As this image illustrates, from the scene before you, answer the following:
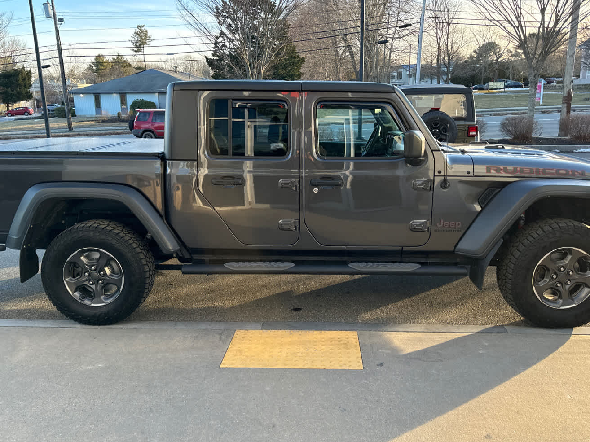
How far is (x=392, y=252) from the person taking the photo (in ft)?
12.8

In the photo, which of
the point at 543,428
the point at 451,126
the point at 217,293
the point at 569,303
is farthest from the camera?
the point at 451,126

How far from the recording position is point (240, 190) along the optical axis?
12.3 ft

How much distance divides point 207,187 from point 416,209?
64.6 inches

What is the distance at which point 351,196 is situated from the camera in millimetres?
3736

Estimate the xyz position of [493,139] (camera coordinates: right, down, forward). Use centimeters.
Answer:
(741, -304, 1802)

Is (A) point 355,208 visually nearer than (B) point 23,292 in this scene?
Yes

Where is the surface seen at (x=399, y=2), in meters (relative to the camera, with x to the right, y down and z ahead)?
(7.15, -14.94, 32.55)

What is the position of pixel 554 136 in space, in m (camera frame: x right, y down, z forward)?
(9.64, -3.16, 17.94)

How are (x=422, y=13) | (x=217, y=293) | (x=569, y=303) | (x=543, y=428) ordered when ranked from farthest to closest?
(x=422, y=13) → (x=217, y=293) → (x=569, y=303) → (x=543, y=428)

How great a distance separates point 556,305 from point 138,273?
3254mm

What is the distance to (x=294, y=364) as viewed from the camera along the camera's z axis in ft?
10.7

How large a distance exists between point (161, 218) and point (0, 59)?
2470 centimetres

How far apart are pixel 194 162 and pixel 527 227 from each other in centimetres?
266

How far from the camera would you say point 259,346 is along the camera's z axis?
353 cm

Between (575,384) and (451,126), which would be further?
(451,126)

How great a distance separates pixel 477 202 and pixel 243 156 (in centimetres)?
185

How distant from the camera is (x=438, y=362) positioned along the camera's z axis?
3288 millimetres

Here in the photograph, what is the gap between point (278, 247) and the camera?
12.8ft

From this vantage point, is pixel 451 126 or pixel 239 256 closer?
pixel 239 256

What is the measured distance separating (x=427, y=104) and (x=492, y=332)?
712 cm

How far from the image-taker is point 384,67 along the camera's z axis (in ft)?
111

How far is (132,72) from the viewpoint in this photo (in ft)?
259
